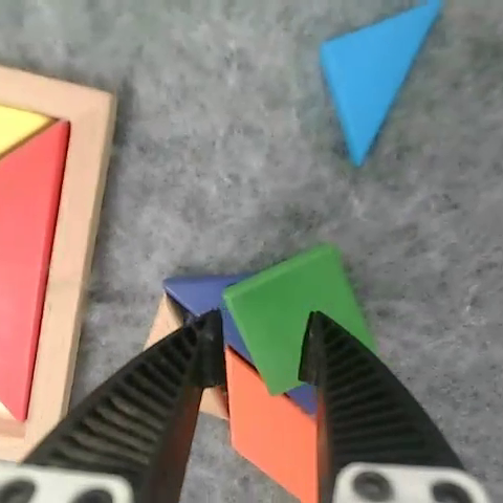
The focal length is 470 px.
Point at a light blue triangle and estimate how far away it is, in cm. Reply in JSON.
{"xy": [376, 65], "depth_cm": 13.1}
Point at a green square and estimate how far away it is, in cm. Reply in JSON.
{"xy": [298, 309], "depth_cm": 14.2}
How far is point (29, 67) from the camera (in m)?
0.135
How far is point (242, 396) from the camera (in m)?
0.154
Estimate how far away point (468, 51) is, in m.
0.138
